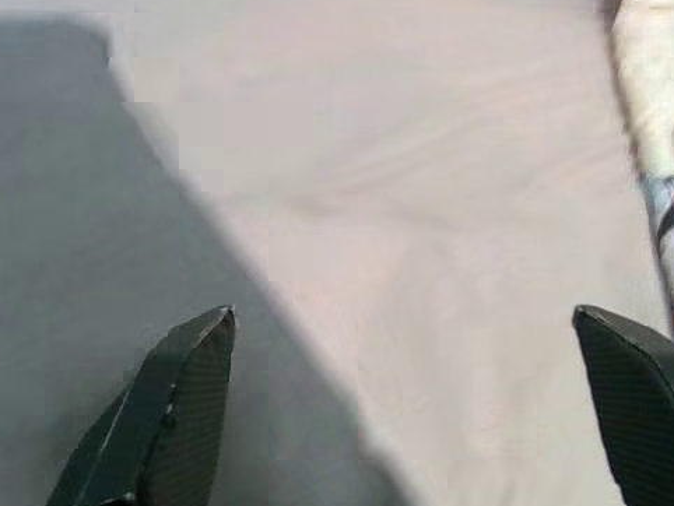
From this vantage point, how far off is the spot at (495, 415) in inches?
12.5 inches
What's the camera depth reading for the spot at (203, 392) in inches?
3.7 inches
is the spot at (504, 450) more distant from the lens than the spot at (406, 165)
no
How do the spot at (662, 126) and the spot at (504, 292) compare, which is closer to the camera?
the spot at (504, 292)
